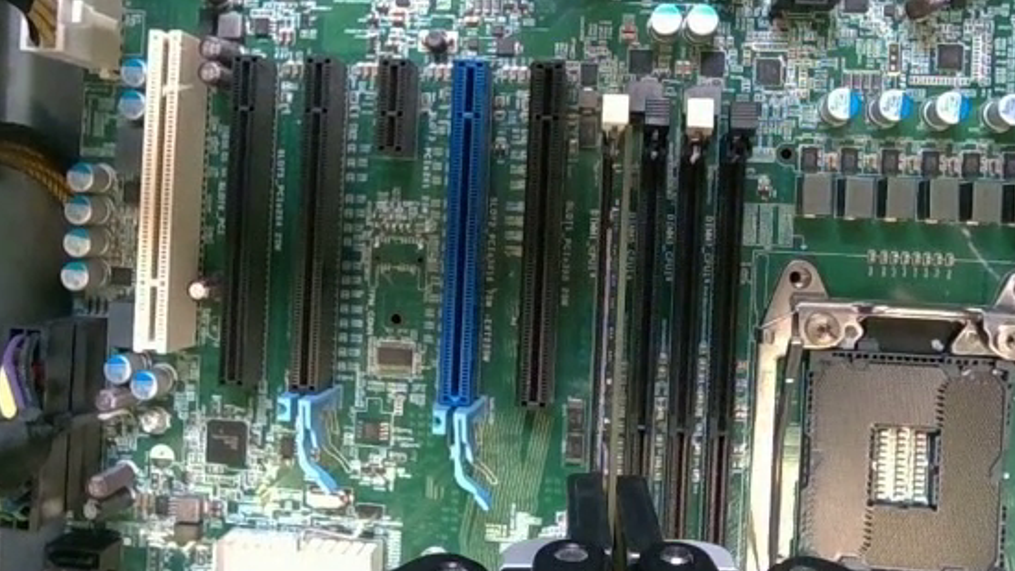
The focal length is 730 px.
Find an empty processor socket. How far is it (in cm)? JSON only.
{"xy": [904, 457], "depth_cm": 18.7}
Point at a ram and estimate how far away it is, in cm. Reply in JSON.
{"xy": [607, 326], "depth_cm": 19.4}
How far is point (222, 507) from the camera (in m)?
0.204
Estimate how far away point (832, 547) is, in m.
0.187
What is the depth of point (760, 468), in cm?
19.0
